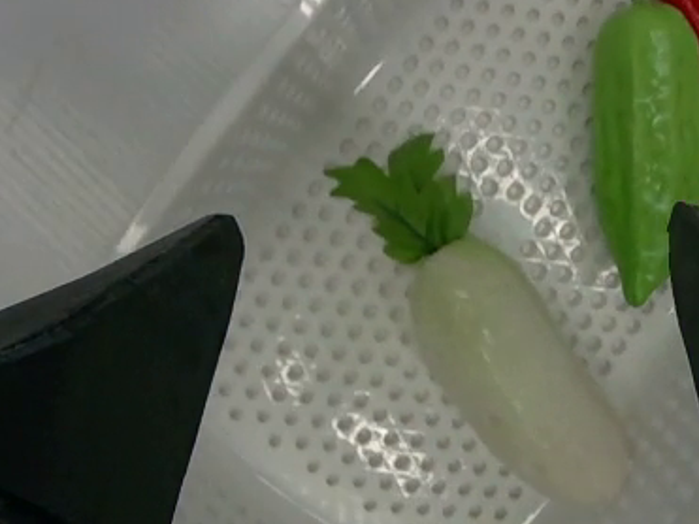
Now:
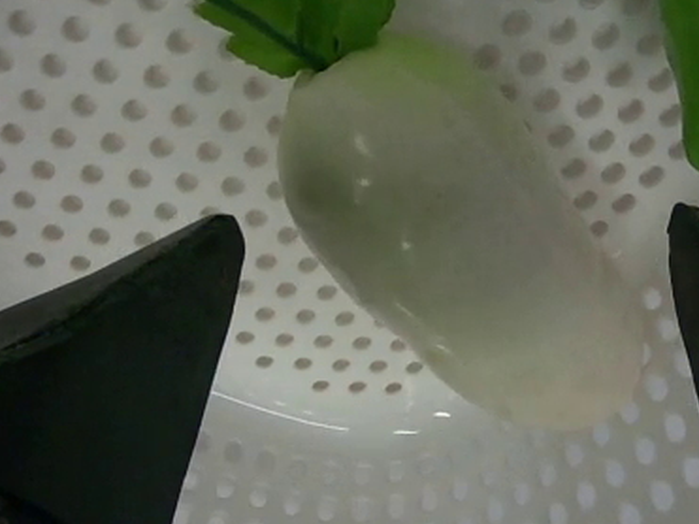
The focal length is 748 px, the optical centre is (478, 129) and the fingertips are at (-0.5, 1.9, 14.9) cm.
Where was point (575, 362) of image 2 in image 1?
[582, 438]
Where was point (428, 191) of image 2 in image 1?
[493, 310]
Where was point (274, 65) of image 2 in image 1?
[410, 253]
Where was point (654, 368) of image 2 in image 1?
[636, 471]
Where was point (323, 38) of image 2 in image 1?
[437, 233]
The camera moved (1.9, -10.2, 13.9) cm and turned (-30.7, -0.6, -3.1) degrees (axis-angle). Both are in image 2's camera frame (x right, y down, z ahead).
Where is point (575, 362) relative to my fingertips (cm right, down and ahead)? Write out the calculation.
Match in image 1: (582, 438)
Lens distortion: small
Without the rotation = (582, 438) rotated by (30.7, 0.6, 3.1) degrees = (578, 26)
Parallax in y = 26 - 362 = -336 px
Pixels from centre = 26 - 129 = -103 px
Depth = (focal length * move down - pixels from centre * move ahead) / parallax = (748 * (-10.2) - (-103) * 13.9) / (-336) = (-7629.6 - (-1431.7)) / (-336) = -6197.9 / (-336) = 18.4 cm
Right of the camera = (x - centre x) * depth / focal length = (575 - 478) * 18.4 / 748 = 2.4 cm
Down from the camera = (y - centre y) * depth / focal length = (362 - 129) * 18.4 / 748 = 5.7 cm
Offset = (right, down, depth) - fingertips = (2.4, 5.7, 18.4) - (-0.5, 1.9, 14.9) = (2.9, 3.8, 3.5) cm
Would the fingertips close on that exact spot? no
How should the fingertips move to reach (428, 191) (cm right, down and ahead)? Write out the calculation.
Match in image 1: (493, 310)
Lens distortion: small
Without the rotation = (493, 310) rotated by (30.7, 0.6, 3.1) degrees = (503, -100)
Parallax in y = -100 - 191 = -291 px
Pixels from centre = -100 - 129 = -229 px
Depth = (focal length * move down - pixels from centre * move ahead) / parallax = (748 * (-10.2) - (-229) * 13.9) / (-291) = (-7629.6 - (-3183.1)) / (-291) = -4446.5 / (-291) = 15.3 cm
Right of the camera = (x - centre x) * depth / focal length = (428 - 478) * 15.3 / 748 = -1.0 cm
Down from the camera = (y - centre y) * depth / focal length = (191 - 129) * 15.3 / 748 = 1.3 cm
Offset = (right, down, depth) - fingertips = (-1.0, 1.3, 15.3) - (-0.5, 1.9, 14.9) = (-0.5, -0.6, 0.4) cm
Would the fingertips close on that exact spot? maybe
